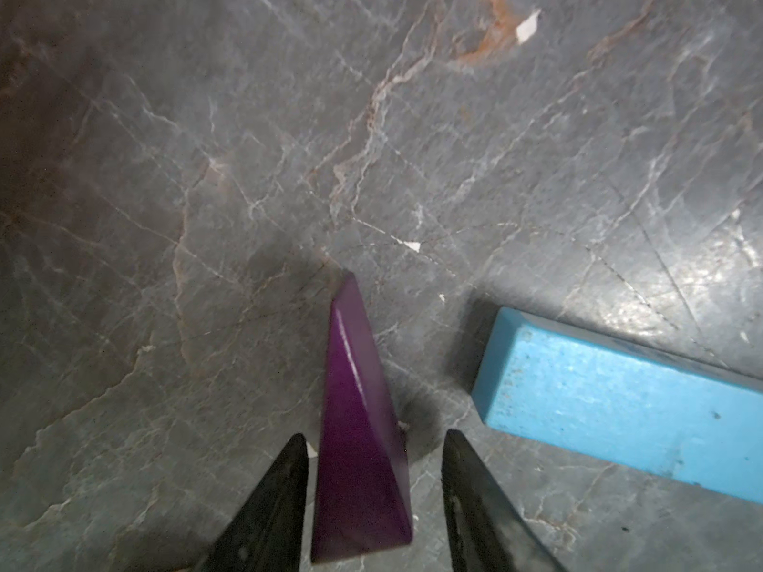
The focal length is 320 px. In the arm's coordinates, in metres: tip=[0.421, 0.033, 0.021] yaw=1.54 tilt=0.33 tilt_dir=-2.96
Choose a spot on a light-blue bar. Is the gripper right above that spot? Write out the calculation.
Light-blue bar: pixel (651, 415)
Where the gripper would land: (375, 453)
Gap right in the image ≈ 0.072 m
Gap up in the image ≈ 0.017 m
Image right, in the arm's axes = (cos(yaw), sin(yaw)) = (cos(1.54), sin(1.54)) = (0.031, 1.000)
Image up, in the arm's axes = (-sin(yaw), cos(yaw)) = (-1.000, 0.031)
Move = gap right * image right + gap up * image up = 0.072 * (0.031, 1.000) + 0.017 * (-1.000, 0.031) = (-0.015, 0.073) m
Target = tip + move = (0.421, 0.033) + (-0.015, 0.073) = (0.406, 0.106) m
Distance to move = sqrt((-0.015)^2 + 0.073^2) = 0.075 m
Lined up (within 0.02 m)? 0.075 >= 0.02, so no
